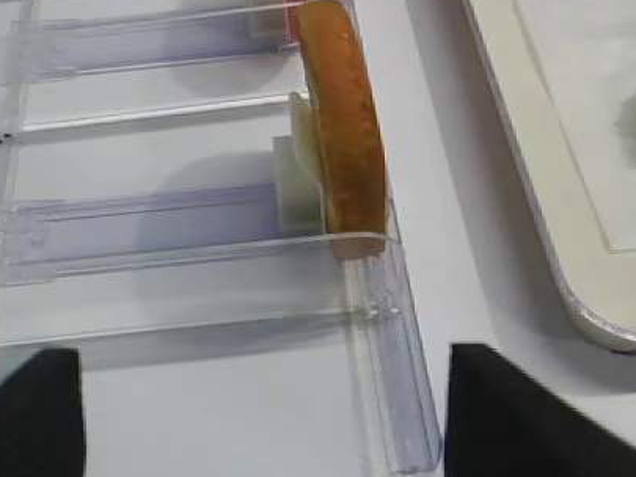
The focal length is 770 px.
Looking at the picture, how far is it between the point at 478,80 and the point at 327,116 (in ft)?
0.48

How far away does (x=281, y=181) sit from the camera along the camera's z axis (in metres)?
0.28

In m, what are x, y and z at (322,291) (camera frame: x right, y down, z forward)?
(0.002, 0.021, 0.304)

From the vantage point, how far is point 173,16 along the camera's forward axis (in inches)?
15.45

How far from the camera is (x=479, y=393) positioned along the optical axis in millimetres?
107

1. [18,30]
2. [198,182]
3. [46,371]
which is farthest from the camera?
[18,30]

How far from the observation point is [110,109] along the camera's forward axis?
0.36 metres

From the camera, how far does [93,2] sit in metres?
0.40

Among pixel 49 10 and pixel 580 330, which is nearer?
pixel 580 330

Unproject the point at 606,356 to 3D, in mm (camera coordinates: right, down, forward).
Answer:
(103, 42, 288)

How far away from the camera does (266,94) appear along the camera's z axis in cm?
36.4

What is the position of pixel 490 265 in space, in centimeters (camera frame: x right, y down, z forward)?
(6.8, 1.1, 31.0)

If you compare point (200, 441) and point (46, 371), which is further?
point (200, 441)

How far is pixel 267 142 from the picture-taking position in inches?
13.67

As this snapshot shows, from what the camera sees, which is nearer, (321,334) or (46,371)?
(46,371)

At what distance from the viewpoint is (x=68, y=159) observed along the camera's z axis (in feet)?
1.13

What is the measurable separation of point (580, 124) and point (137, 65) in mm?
208

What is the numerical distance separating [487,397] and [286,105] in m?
0.26

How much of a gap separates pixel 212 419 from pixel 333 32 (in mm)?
143

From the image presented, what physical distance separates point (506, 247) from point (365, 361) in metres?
0.08

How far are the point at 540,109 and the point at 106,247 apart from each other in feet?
0.63

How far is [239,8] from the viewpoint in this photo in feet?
1.28

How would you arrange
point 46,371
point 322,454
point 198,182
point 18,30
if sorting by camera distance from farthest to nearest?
point 18,30 > point 198,182 > point 322,454 > point 46,371
